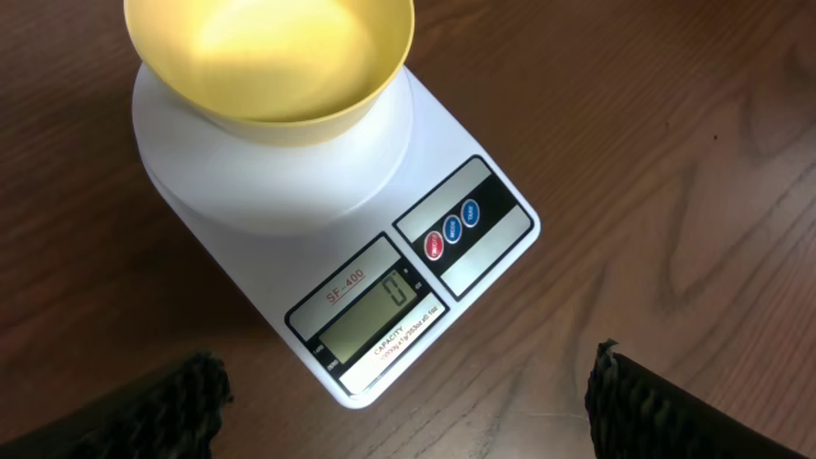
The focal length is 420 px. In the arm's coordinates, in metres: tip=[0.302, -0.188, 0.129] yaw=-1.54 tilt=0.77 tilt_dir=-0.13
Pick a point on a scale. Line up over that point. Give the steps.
Scale: pixel (364, 228)
Spot straight below the gripper: (373, 366)
Error right in the image: about -0.008 m
Error up in the image: about 0.068 m
Image right, in the arm's axes = (cos(yaw), sin(yaw)) = (cos(-1.54), sin(-1.54)) = (0.031, -1.000)
Image up, in the arm's axes = (-sin(yaw), cos(yaw)) = (1.000, 0.031)
Move = error right * image right + error up * image up = -0.008 * (0.031, -1.000) + 0.068 * (1.000, 0.031) = (0.068, 0.010) m
Target = tip + move = (0.302, -0.188) + (0.068, 0.010) = (0.370, -0.178) m
Length of the move = sqrt(0.068^2 + 0.010^2) = 0.069 m
Already lined up (within 0.02 m)? 0.069 >= 0.02, so no
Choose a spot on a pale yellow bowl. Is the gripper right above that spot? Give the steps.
Pale yellow bowl: pixel (282, 65)
Spot straight below the gripper: (373, 366)
Error right in the image: about -0.055 m
Error up in the image: about 0.147 m
Image right, in the arm's axes = (cos(yaw), sin(yaw)) = (cos(-1.54), sin(-1.54)) = (0.031, -1.000)
Image up, in the arm's axes = (-sin(yaw), cos(yaw)) = (1.000, 0.031)
Move = error right * image right + error up * image up = -0.055 * (0.031, -1.000) + 0.147 * (1.000, 0.031) = (0.145, 0.060) m
Target = tip + move = (0.302, -0.188) + (0.145, 0.060) = (0.447, -0.128) m
Length of the move = sqrt(0.145^2 + 0.060^2) = 0.157 m
Lined up (within 0.02 m)? 0.157 >= 0.02, so no
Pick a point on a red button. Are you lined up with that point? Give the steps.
Red button: pixel (435, 244)
Spot straight below the gripper: (373, 366)
Error right in the image: about 0.031 m
Error up in the image: about 0.063 m
Image right, in the arm's axes = (cos(yaw), sin(yaw)) = (cos(-1.54), sin(-1.54)) = (0.031, -1.000)
Image up, in the arm's axes = (-sin(yaw), cos(yaw)) = (1.000, 0.031)
Move = error right * image right + error up * image up = 0.031 * (0.031, -1.000) + 0.063 * (1.000, 0.031) = (0.064, -0.029) m
Target = tip + move = (0.302, -0.188) + (0.064, -0.029) = (0.366, -0.217) m
Length of the move = sqrt(0.064^2 + (-0.029)^2) = 0.070 m
Lined up (within 0.02 m)? 0.070 >= 0.02, so no
